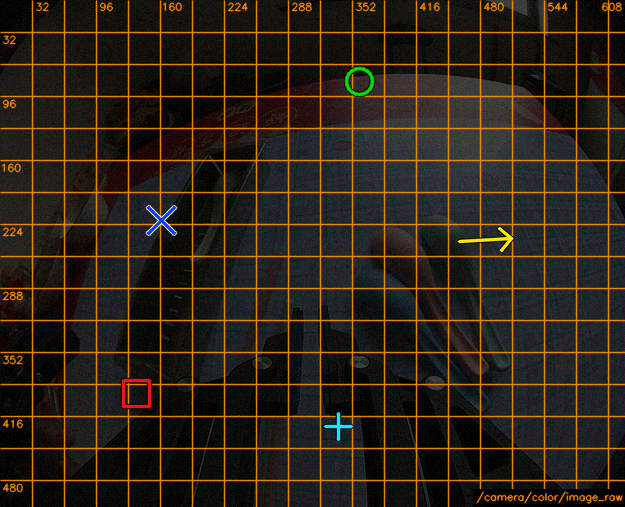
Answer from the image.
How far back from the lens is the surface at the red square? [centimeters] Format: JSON {"result_cm": 19.1}
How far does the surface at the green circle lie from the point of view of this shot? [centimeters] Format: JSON {"result_cm": 37.8}
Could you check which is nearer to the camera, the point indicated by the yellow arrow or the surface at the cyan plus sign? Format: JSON {"result": "surface at the cyan plus sign"}
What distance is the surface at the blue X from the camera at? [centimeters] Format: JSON {"result_cm": 31.1}
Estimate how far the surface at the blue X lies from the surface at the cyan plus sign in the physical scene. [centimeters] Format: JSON {"result_cm": 34.5}
